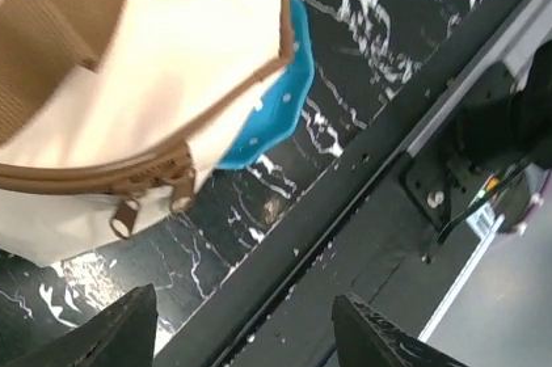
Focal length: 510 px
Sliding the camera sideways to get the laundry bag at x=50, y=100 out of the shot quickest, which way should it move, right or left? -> Right
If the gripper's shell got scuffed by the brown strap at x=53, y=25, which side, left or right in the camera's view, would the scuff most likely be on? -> Left
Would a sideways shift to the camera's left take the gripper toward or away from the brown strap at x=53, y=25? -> Toward
